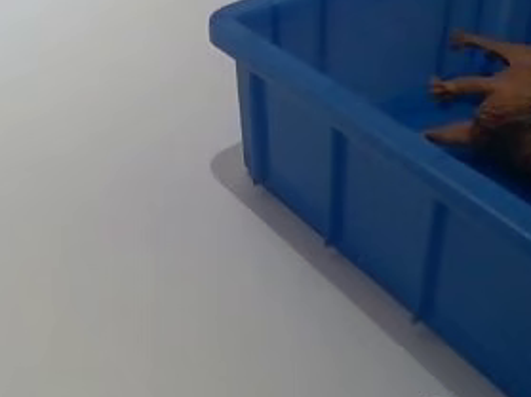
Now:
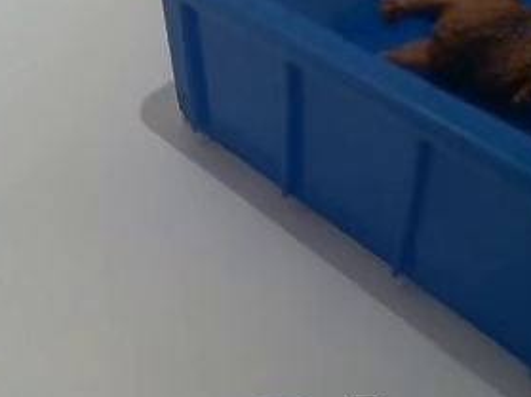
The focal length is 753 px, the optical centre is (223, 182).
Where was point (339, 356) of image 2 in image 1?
[357, 386]
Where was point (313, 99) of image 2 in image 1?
[352, 161]
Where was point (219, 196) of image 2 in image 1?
[270, 242]
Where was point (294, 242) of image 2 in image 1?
[330, 286]
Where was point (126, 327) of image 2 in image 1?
[176, 342]
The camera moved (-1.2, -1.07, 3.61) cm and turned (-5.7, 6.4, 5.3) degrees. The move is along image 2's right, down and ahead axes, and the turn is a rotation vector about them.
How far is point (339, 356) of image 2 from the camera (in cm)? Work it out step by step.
In image 1: (357, 386)
Lens distortion: small
Without the rotation = (357, 386) rotated by (5.7, -6.4, -5.3) degrees = (284, 296)
Shift in y = 296 - 356 = -60 px
Pixels from centre = 296 - 182 = 114 px
Depth = (focal length * move down - pixels from centre * move ahead) / shift = (753 * (-1.07) - 114 * 3.61) / (-60) = (-805.71 - 411.54) / (-60) = -1217.25 / (-60) = 20.3 cm
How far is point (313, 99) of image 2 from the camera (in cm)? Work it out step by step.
In image 1: (352, 161)
Lens distortion: small
Without the rotation = (352, 161) rotated by (5.7, -6.4, -5.3) degrees = (262, 78)
Shift in x = 262 - 313 = -51 px
Pixels from centre = 262 - 223 = 39 px
Depth = (focal length * move right - pixels from centre * move ahead) / shift = (753 * (-1.2) - 39 * 3.61) / (-51) = (-903.6 - 140.79) / (-51) = -1044.39 / (-51) = 20.5 cm
